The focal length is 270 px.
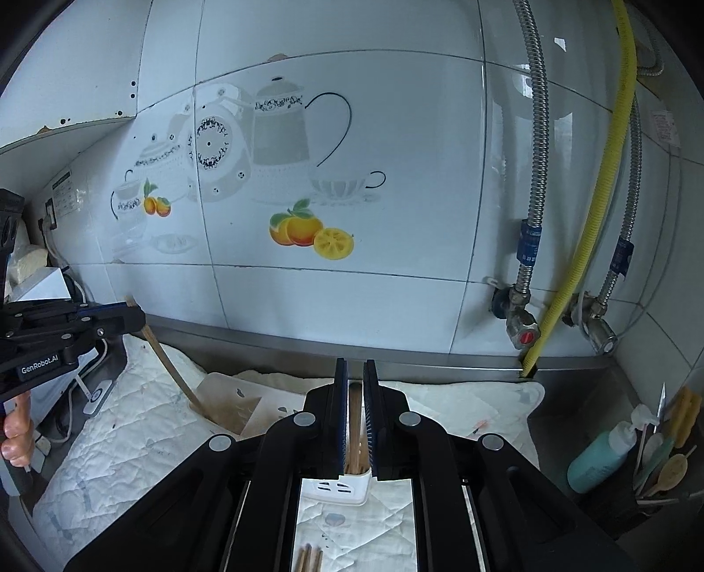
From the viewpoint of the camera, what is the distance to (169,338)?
40.1 centimetres

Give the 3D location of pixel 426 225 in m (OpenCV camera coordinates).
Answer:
(0.078, -0.077, 0.268)

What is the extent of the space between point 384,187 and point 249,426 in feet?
0.903

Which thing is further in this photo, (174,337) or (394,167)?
(174,337)

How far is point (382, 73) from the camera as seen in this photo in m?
0.194

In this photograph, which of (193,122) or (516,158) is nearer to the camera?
(516,158)

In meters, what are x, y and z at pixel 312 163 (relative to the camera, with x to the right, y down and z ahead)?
(-0.040, -0.141, 0.254)

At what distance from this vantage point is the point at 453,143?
220 millimetres

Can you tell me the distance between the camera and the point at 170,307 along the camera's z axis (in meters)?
0.399

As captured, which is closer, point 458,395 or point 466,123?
point 466,123

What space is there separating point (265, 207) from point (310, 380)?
0.783 feet

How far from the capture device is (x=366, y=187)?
0.259m

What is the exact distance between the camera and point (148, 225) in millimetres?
322

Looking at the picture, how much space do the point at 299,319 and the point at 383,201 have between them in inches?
7.42

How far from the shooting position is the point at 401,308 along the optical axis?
0.324m

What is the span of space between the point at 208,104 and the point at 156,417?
47.9 cm

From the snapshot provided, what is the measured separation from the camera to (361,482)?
0.718ft

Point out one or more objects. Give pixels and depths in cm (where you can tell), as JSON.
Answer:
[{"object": "teal plastic bottle", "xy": [598, 457]}, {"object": "white plastic slotted holder", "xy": [336, 488], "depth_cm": 23.5}]
